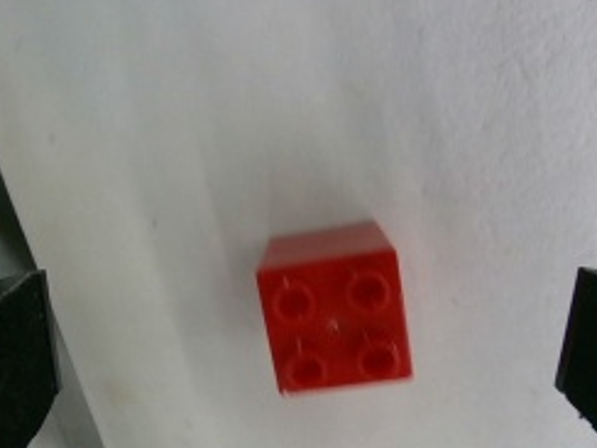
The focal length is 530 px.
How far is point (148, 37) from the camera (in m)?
0.143
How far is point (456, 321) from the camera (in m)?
0.155
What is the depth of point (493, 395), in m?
0.160
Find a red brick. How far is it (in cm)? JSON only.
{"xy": [333, 307], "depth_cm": 11.7}
